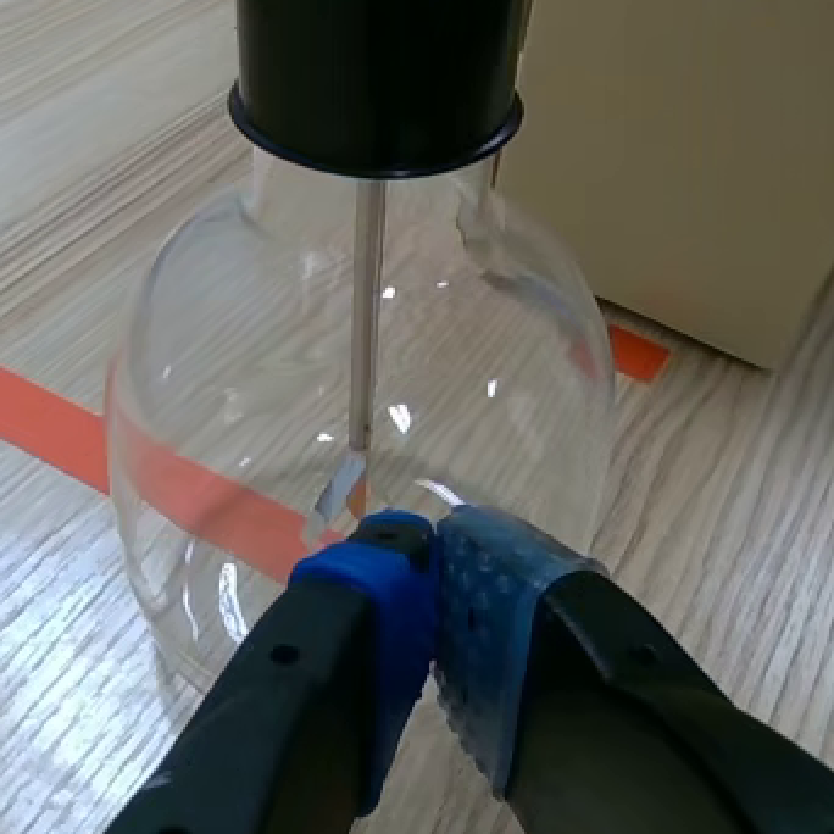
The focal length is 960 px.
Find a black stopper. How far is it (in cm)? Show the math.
Position in the image: (381, 18)
Endpoints: (240, 43), (520, 43)
Span in the image = 520 - 240 = 280 px
Real span: about 3.4 cm
Depth = focal length * real span / span in the image = 960 * 3.4 / 280 = 11.7 cm
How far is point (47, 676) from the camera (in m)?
0.20
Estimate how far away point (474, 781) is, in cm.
18.6
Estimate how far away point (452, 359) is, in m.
0.14
